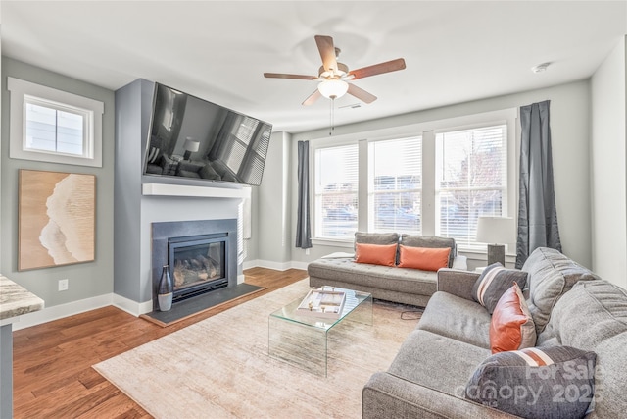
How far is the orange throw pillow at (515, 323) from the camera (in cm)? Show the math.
Endpoints: (515, 282), (515, 350)
Physical span ≈ 33.3 cm
Apparent span = 350 - 282 = 68 px
Focal length ≈ 280 px
Distance = focal length * physical span / apparent span = 280 * 33.3 / 68 = 137.1 cm
